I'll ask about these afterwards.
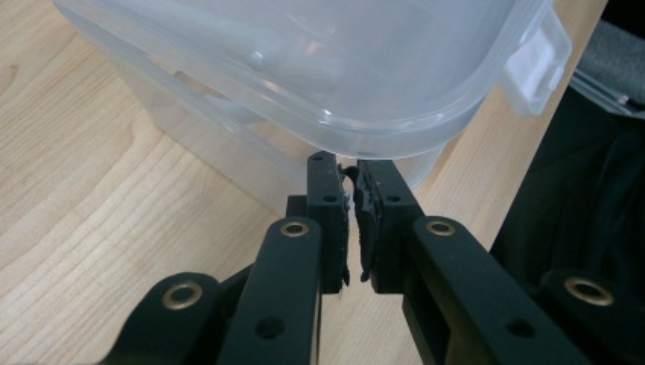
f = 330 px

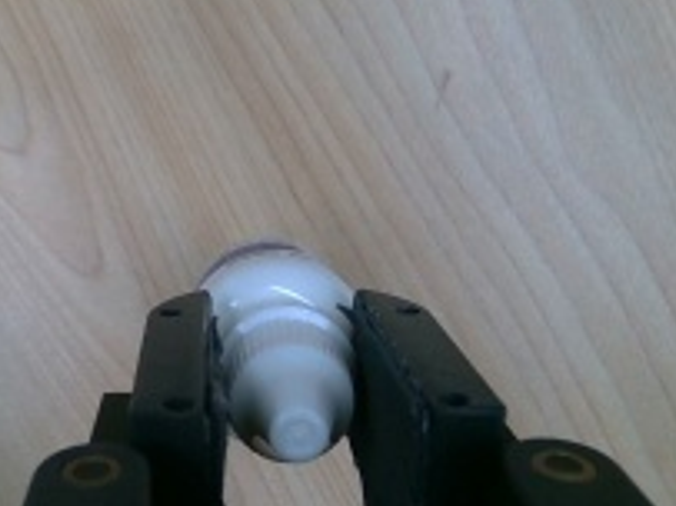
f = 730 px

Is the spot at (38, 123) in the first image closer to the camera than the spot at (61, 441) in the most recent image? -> no
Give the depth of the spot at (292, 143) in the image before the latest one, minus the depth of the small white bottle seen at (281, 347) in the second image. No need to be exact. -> 6 in
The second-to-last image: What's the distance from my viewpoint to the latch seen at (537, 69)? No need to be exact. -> 8 in
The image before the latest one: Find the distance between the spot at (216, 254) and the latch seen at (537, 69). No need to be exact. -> 9 in
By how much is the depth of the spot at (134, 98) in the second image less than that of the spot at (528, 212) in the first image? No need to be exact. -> 5 in
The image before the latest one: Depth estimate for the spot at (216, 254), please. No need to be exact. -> 8 in
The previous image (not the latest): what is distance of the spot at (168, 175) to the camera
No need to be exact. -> 9 in
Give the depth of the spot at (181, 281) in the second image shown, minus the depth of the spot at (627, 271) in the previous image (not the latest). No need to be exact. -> -2 in
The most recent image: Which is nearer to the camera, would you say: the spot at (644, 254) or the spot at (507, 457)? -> the spot at (507, 457)
